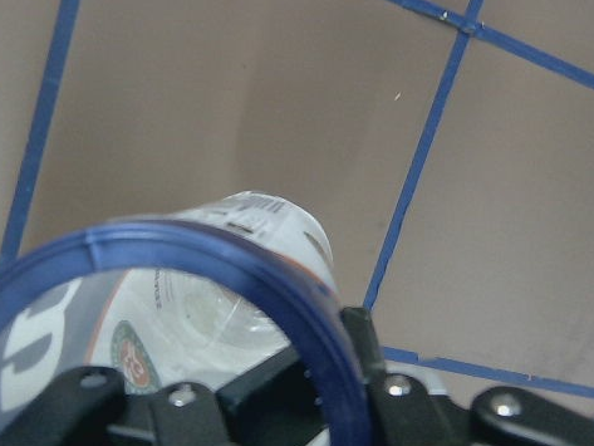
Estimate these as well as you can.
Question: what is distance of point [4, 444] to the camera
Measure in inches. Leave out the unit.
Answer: 3.8

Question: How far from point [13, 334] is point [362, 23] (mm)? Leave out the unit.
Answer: 287

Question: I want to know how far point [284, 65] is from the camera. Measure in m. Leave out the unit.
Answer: 0.366

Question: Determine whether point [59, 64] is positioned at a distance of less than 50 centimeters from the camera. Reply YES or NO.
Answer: YES.

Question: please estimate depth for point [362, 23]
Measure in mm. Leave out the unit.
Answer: 373

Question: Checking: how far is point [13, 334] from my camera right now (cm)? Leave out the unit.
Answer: 16.8

